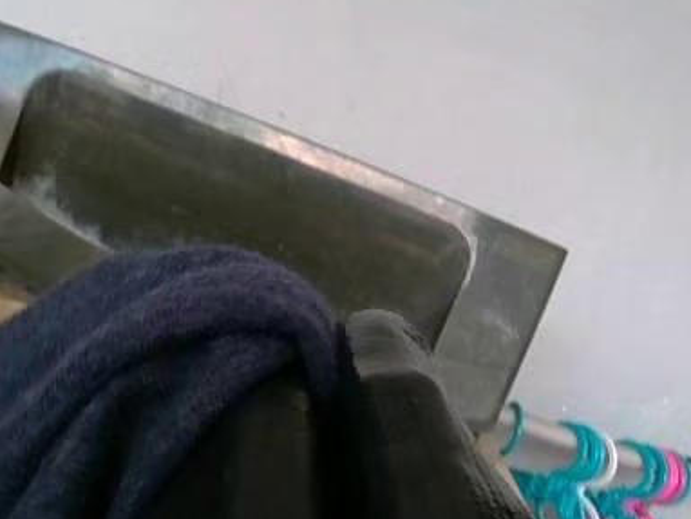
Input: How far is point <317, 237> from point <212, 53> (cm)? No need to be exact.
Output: That's roughly 31 cm.
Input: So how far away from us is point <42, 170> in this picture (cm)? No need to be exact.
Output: It's 50 cm away.
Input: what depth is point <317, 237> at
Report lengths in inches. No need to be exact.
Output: The camera is 18 in from point <317, 237>.
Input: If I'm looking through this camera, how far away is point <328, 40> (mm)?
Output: 704 mm or so.
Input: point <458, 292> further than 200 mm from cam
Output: Yes.
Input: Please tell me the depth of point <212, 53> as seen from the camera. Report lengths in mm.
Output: Looks like 692 mm.
